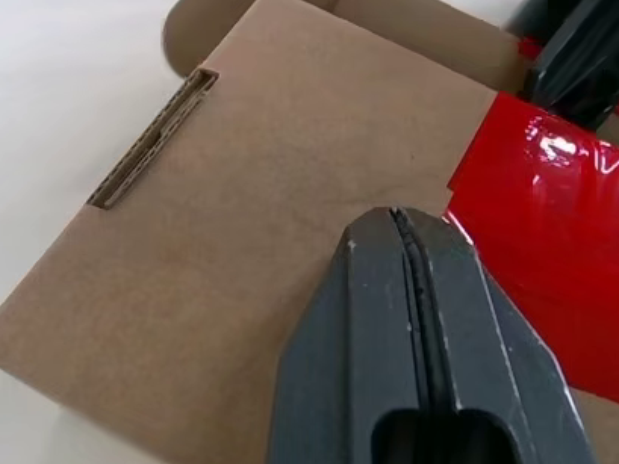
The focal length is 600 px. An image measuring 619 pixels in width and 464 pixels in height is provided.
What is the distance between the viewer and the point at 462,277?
0.229 ft

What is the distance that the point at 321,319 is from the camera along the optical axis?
0.224 feet

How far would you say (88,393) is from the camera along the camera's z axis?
3.55 inches

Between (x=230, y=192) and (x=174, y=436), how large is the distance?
0.131ft

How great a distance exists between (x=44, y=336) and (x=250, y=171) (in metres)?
0.042

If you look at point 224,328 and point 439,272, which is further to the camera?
point 224,328

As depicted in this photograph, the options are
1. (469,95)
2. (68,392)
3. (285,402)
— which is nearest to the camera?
(285,402)

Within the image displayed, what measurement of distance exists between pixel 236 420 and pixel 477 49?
131 millimetres

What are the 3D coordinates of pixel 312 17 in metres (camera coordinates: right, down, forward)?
(0.001, -0.046, 0.124)

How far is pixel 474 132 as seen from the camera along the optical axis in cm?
11.3

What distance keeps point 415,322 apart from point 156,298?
47 mm

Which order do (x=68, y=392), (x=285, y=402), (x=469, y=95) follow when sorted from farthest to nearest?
(x=469, y=95), (x=68, y=392), (x=285, y=402)

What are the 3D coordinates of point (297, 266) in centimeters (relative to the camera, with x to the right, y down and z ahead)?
(-0.2, 0.6, 10.0)

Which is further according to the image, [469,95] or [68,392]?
[469,95]

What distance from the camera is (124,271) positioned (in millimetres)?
98

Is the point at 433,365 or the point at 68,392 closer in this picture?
the point at 433,365

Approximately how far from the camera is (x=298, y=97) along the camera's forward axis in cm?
11.5

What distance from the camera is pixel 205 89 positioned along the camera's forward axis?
0.377 ft

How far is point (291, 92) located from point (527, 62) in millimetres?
90

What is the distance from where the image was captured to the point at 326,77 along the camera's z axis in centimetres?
11.7

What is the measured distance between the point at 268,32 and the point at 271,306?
0.059 meters

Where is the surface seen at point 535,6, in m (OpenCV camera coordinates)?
(0.070, -0.070, 0.177)

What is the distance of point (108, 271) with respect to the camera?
0.098 m
